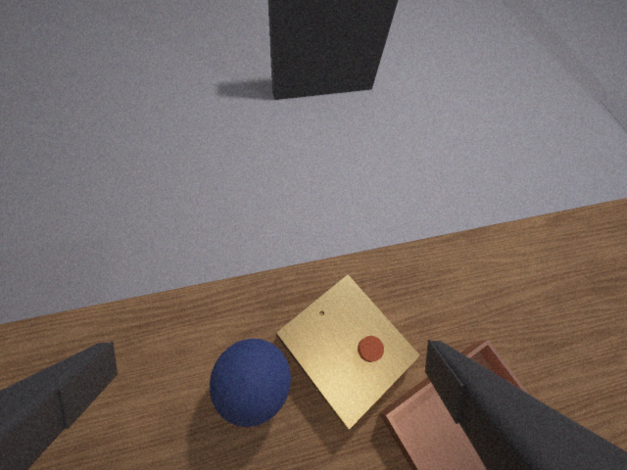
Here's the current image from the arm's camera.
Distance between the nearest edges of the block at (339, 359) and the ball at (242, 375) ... 7 millimeters
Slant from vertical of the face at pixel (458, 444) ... 90°
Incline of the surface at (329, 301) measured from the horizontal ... 0°
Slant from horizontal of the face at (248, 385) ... 7°
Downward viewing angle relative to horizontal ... 64°
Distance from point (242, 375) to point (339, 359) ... 91 millimeters
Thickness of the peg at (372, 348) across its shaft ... 22 millimeters
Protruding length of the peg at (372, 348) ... 11 millimeters
